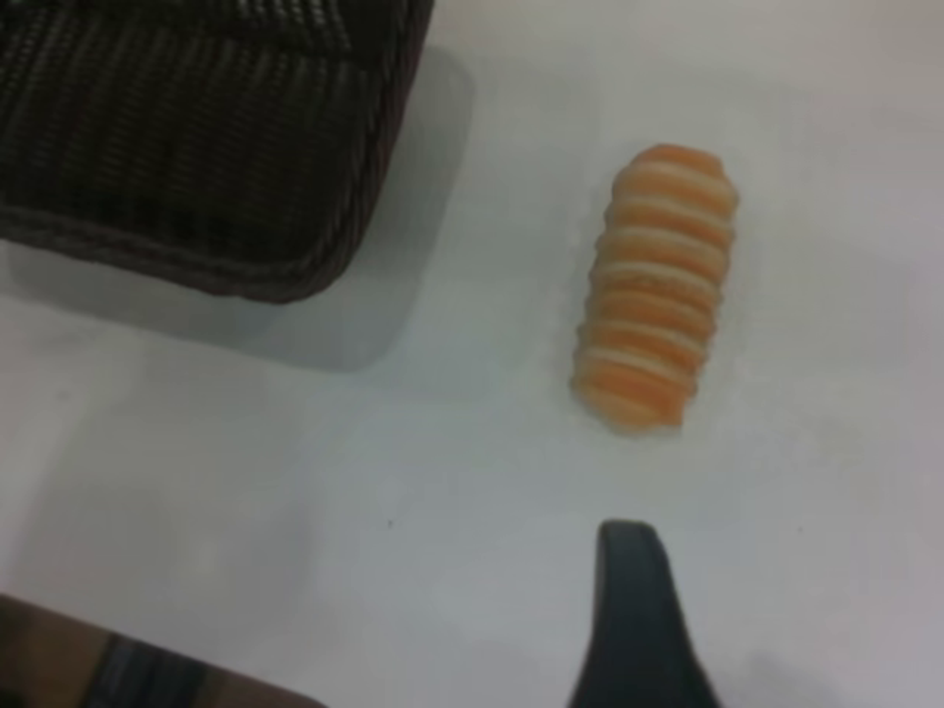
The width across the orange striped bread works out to 6 cm.
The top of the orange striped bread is 4 cm above the tabletop.
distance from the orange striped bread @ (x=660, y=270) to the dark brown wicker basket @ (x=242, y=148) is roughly 24 cm
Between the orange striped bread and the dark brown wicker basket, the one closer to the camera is the orange striped bread.
